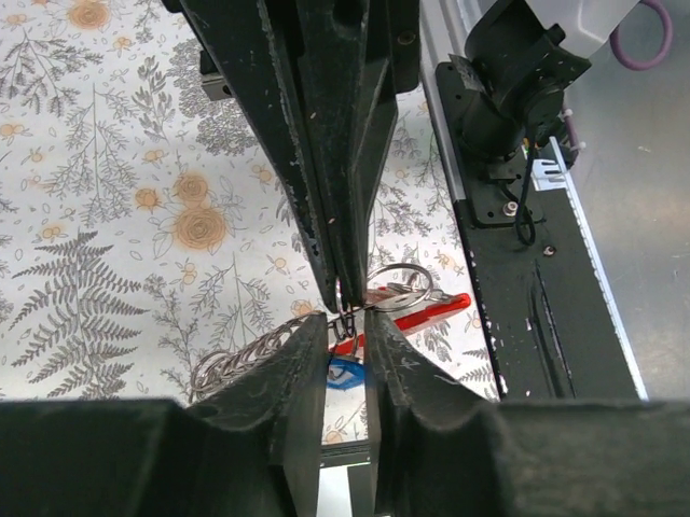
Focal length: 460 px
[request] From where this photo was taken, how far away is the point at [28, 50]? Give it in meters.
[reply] Roughly 0.462 meters
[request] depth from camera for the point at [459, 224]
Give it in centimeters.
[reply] Roughly 44.3 centimeters
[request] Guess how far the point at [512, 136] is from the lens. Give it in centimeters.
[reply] Roughly 42.6 centimeters
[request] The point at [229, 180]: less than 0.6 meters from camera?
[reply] Yes
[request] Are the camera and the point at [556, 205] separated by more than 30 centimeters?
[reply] Yes
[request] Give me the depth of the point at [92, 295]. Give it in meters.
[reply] Roughly 0.375 meters
